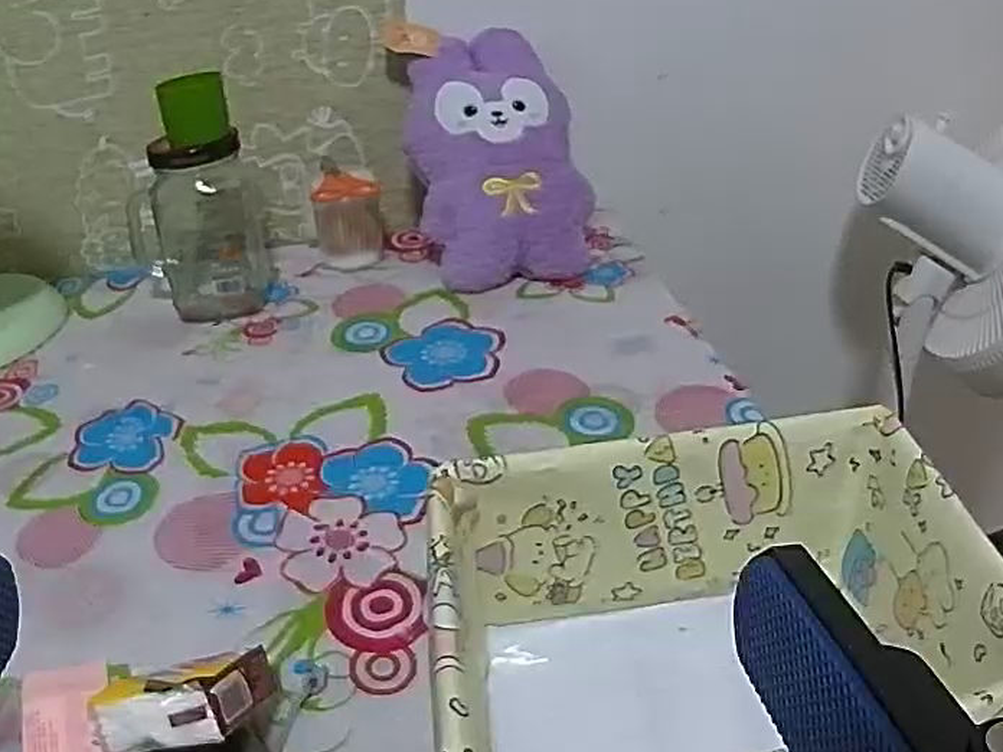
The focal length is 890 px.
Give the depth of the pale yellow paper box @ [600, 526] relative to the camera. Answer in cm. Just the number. 33.8
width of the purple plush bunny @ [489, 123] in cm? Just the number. 12.0
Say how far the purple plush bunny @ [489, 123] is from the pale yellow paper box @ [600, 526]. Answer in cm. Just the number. 41.5
